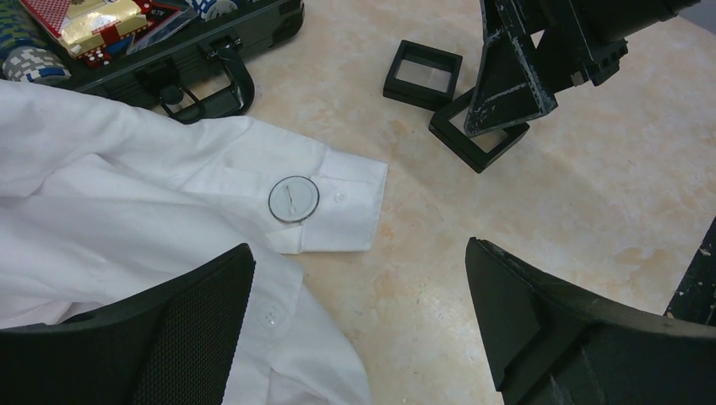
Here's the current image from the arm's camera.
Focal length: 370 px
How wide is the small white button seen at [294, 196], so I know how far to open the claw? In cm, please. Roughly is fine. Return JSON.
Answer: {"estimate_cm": 4}
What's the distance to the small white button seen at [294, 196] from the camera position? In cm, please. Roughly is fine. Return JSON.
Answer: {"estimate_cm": 31}
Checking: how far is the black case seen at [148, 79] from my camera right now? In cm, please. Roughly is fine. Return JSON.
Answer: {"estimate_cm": 31}
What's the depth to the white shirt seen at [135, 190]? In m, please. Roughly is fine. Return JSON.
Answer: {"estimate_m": 0.27}
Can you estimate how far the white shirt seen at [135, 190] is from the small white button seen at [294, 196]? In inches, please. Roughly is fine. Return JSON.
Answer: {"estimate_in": 5}
